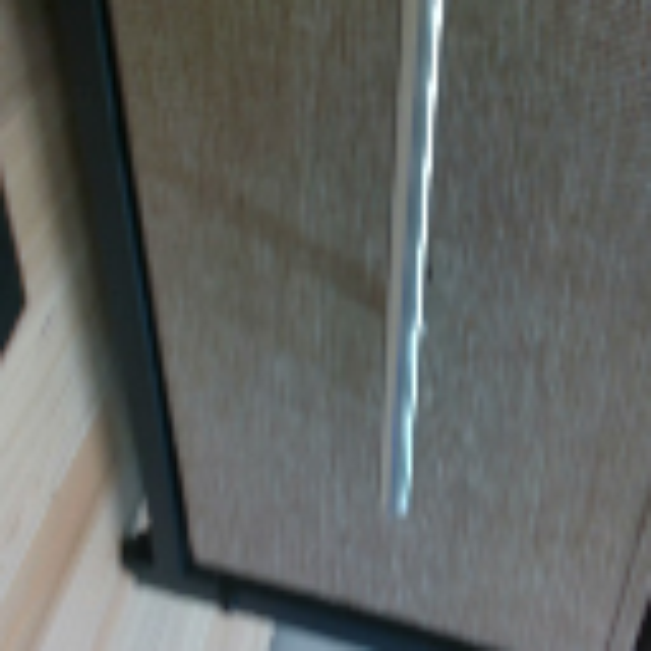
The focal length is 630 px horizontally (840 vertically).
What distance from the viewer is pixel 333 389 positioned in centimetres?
23.3

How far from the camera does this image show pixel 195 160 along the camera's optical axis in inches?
8.18

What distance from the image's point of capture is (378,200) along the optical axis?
19.7 cm

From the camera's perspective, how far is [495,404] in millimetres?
217

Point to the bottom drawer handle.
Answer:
(409, 282)

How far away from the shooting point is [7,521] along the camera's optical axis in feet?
0.741

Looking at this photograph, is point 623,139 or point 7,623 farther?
point 7,623

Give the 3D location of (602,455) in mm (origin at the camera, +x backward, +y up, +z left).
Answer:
(-215, -33, -94)

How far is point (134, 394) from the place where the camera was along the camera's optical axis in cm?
25.6

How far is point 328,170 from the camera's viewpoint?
19.7 cm

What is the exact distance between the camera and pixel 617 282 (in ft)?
0.621

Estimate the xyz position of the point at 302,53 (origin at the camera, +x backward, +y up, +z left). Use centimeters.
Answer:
(-18.4, 5.9, 0.7)

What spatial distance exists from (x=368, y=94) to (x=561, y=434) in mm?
109

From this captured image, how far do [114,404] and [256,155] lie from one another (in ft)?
0.440

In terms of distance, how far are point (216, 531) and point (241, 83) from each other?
6.09 inches

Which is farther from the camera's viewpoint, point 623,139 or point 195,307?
point 195,307

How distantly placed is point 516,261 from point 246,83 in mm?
92
